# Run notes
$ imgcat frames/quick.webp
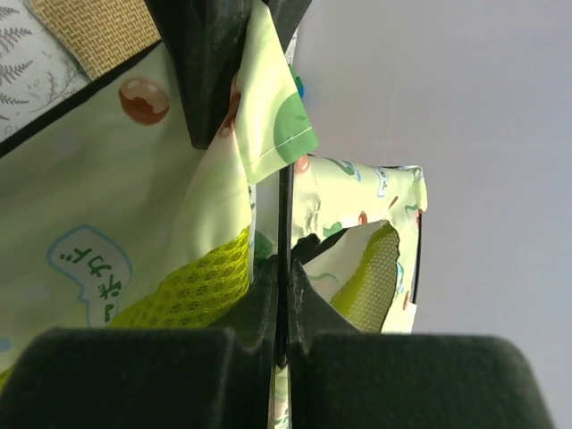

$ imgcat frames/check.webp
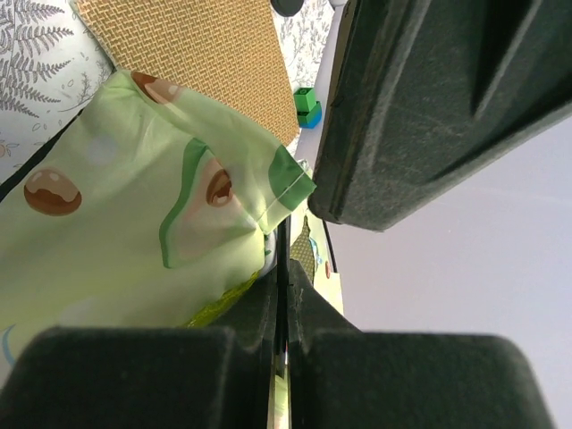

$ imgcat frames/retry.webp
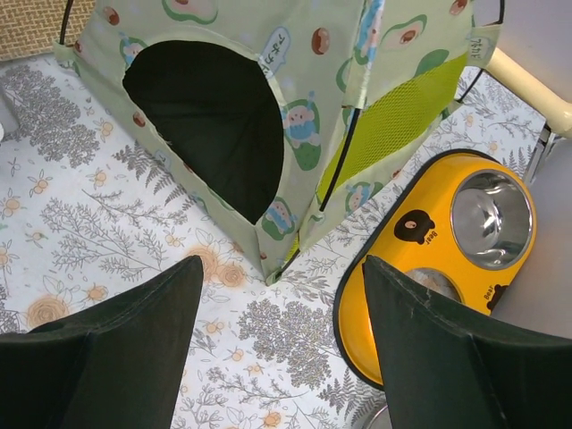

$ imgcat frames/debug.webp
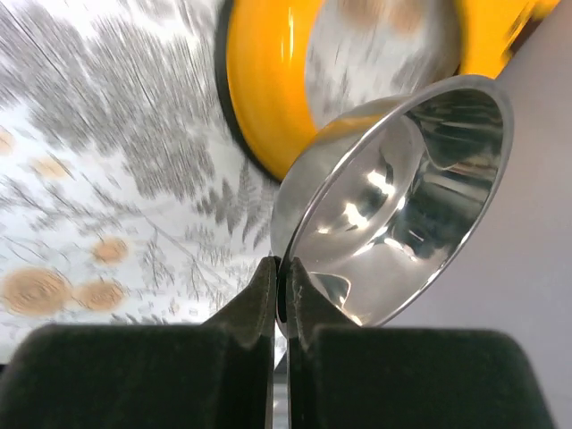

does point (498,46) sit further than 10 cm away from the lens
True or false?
true
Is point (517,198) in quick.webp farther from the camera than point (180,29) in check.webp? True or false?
true
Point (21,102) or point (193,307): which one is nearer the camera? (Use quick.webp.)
point (193,307)
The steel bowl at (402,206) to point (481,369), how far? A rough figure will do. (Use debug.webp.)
approximately 19 cm
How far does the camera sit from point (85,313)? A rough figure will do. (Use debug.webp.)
approximately 26 cm
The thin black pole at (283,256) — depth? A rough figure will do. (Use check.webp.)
approximately 12 cm
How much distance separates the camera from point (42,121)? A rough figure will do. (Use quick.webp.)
approximately 12 cm
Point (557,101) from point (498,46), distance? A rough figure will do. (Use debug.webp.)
approximately 8 cm
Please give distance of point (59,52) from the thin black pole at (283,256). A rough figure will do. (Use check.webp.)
approximately 38 cm
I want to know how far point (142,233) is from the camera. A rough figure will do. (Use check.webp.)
approximately 11 cm
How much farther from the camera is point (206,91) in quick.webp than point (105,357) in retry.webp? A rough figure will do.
2 cm
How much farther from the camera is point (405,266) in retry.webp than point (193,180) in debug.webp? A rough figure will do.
19 cm
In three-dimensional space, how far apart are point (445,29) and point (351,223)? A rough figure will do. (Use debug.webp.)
approximately 19 cm
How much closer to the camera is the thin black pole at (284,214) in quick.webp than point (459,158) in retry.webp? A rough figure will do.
39 cm
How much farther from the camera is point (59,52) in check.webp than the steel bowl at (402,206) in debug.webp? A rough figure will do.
15 cm
